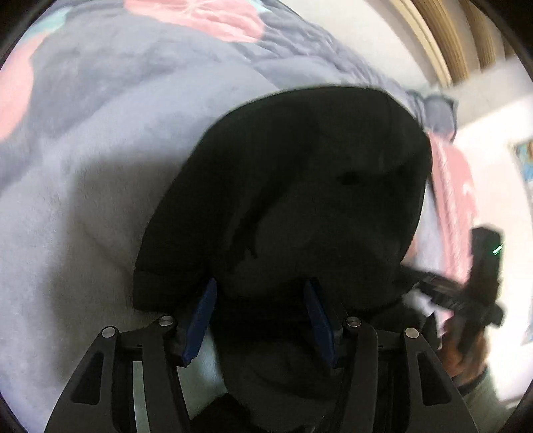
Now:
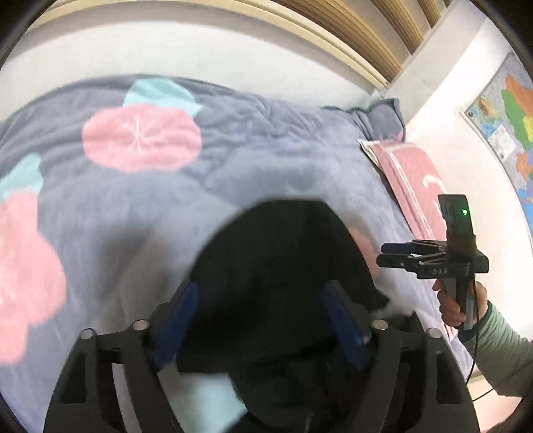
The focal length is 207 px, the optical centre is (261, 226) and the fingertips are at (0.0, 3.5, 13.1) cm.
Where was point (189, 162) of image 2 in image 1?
[243, 41]
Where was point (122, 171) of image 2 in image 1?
[162, 21]
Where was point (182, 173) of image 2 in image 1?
[233, 45]
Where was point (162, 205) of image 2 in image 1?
[197, 55]
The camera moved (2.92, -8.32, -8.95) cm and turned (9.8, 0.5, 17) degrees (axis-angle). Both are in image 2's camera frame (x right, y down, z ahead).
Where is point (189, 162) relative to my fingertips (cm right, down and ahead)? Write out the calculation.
Same point in image 1: (243, 41)
Lens distortion: too large to triangulate
Estimated depth ≈ 30.8 cm
Right of the camera ≈ -11.8 cm
Down from the camera ≈ -10.3 cm
From the fingertips = (right, down, depth) − fingertips = (-11.8, -10.3, 30.8) − (0.0, 3.5, 13.1) = (-11.8, -13.8, 17.7) cm
Would closing now pinch that exact spot? no
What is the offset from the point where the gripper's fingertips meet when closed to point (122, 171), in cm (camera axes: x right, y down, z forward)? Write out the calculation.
Same point in image 1: (162, 21)
Lens distortion: too large to triangulate
Estimated depth ≈ 24.1 cm
Right of the camera ≈ -20.1 cm
Down from the camera ≈ -8.0 cm
From the fingertips = (right, down, depth) − fingertips = (-20.1, -8.0, 24.1) − (0.0, 3.5, 13.1) = (-20.1, -11.5, 11.0) cm
Would closing now pinch that exact spot? no
